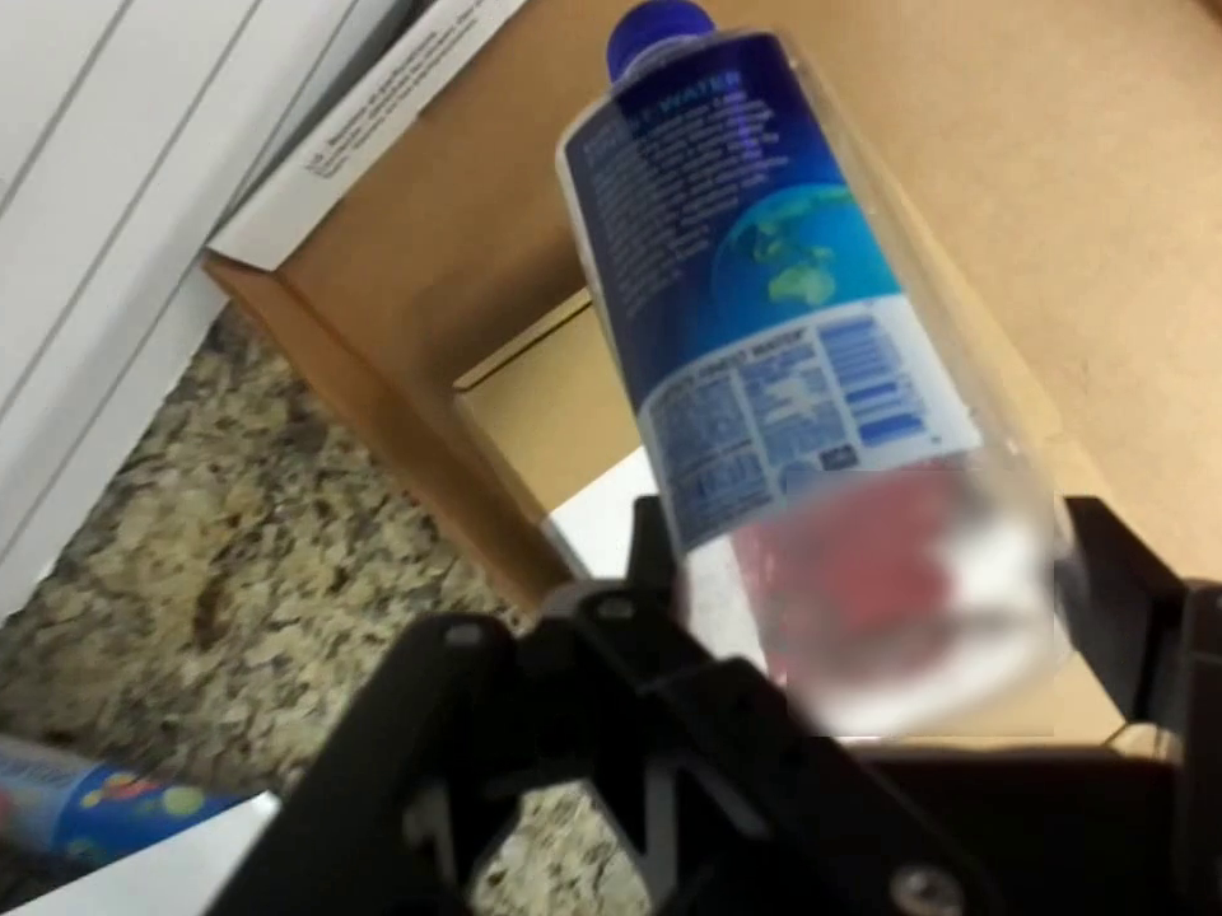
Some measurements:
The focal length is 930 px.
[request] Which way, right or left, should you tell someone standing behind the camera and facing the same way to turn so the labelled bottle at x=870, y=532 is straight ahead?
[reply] right
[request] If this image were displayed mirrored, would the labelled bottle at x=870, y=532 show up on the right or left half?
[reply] left
